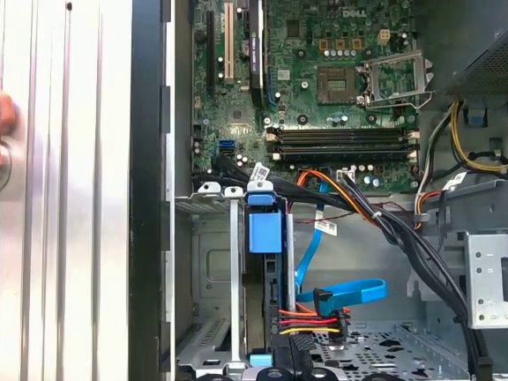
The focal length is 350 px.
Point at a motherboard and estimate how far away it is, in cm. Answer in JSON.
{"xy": [308, 84], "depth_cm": 38.4}
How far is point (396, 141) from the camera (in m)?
0.371
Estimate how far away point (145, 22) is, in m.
0.226
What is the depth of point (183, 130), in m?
0.338
